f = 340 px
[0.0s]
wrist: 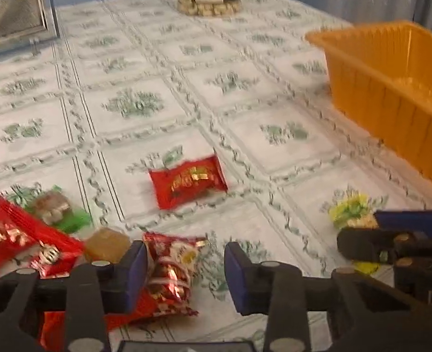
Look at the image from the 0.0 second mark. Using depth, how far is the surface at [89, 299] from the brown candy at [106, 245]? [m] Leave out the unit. 0.096
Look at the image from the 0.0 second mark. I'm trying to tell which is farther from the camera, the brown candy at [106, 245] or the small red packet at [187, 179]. small red packet
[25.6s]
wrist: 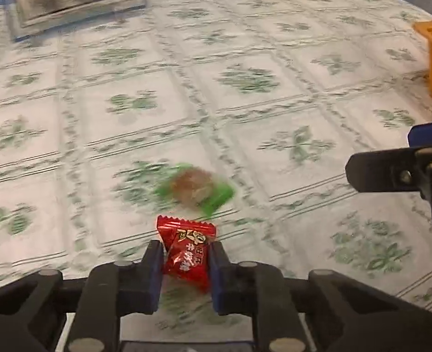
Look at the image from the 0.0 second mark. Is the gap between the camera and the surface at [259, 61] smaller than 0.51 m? yep
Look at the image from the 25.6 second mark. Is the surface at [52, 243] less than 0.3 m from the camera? yep
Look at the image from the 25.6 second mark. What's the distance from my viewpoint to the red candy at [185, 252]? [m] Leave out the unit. 0.151
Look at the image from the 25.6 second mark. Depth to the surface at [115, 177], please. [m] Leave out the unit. 0.216
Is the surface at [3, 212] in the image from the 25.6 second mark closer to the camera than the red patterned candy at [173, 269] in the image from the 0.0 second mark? nope
